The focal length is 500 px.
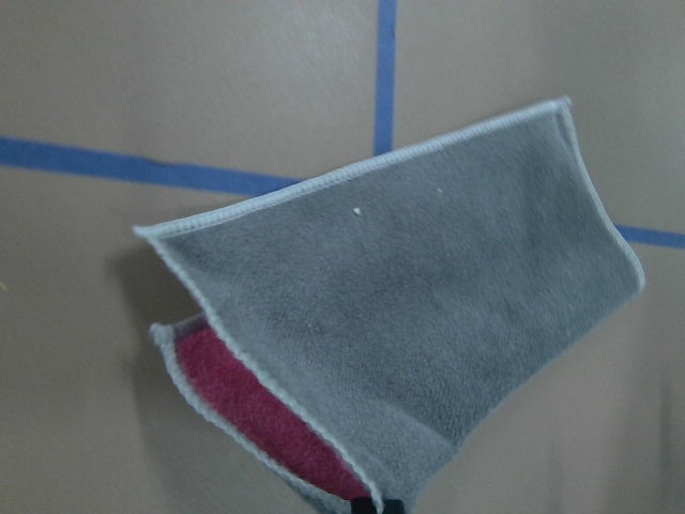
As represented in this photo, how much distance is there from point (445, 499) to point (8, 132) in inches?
9.36

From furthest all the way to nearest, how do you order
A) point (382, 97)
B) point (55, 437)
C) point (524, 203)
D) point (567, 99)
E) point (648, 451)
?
point (648, 451) > point (567, 99) > point (524, 203) > point (382, 97) > point (55, 437)

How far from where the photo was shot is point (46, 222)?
17.3cm

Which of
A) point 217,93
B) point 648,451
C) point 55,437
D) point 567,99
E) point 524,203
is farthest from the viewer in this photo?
point 648,451

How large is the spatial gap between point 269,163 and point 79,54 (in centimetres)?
7.8

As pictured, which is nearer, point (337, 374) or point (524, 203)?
point (337, 374)

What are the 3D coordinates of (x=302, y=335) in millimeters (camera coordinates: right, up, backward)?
(-16, -31, -201)

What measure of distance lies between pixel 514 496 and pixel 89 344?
0.22 m

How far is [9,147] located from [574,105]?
282 millimetres

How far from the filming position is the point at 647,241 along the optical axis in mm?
315

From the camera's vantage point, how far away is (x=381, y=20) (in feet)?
0.77

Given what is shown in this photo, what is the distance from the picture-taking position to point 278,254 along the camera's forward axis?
7.92 inches

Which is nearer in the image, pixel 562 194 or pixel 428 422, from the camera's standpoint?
pixel 428 422

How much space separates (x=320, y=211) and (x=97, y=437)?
0.12 metres

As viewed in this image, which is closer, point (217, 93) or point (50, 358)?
point (50, 358)

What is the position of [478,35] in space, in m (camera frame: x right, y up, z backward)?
(0.072, 0.117, -0.260)

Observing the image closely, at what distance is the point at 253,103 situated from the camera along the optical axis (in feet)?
0.68

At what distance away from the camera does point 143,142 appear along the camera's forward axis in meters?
0.19

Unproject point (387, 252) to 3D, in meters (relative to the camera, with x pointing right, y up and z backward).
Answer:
(0.021, 0.003, -0.224)

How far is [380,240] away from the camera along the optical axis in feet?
0.73

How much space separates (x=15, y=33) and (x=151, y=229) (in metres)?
0.08

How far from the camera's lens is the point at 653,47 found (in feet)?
1.07

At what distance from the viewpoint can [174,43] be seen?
0.636 ft
